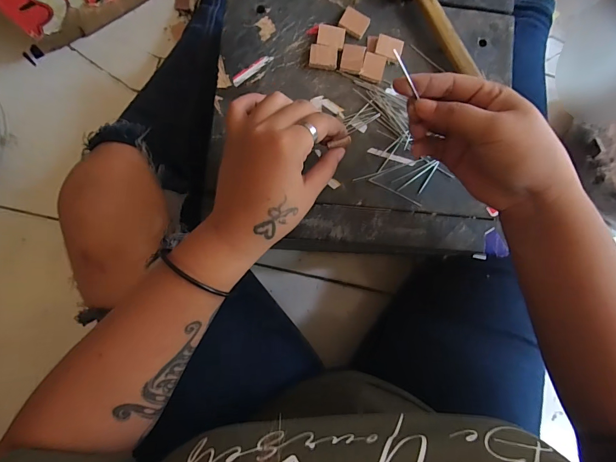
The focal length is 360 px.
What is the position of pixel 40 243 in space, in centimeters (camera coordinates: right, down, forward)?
(-36.8, 1.8, 50.2)

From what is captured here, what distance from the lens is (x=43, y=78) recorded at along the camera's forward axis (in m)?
0.51

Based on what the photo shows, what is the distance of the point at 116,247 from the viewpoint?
1.114ft

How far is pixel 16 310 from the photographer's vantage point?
48.9cm

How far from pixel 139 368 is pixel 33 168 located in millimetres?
413

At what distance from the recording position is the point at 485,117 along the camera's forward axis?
0.23 m

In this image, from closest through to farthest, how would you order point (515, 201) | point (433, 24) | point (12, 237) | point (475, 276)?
point (515, 201)
point (433, 24)
point (475, 276)
point (12, 237)

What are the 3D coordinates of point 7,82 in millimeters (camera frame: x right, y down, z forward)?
(-411, -204, 500)

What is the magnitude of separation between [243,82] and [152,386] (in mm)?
256

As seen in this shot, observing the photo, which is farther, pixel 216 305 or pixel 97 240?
pixel 97 240

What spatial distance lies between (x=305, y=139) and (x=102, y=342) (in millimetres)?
197

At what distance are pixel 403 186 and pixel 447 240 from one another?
0.209 ft

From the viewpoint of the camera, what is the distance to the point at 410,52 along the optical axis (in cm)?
33.8

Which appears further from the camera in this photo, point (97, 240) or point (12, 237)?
point (12, 237)

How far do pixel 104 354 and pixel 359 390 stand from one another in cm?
21.4

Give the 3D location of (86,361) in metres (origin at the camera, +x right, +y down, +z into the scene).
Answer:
(-0.148, 0.087, 0.242)

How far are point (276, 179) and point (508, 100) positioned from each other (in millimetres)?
163

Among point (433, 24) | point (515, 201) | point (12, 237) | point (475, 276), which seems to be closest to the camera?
point (515, 201)

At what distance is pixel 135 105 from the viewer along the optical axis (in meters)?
0.42

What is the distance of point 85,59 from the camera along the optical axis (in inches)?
20.68

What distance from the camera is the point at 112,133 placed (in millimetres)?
372

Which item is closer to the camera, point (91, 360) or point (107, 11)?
point (91, 360)

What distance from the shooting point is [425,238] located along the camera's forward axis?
32.6 centimetres
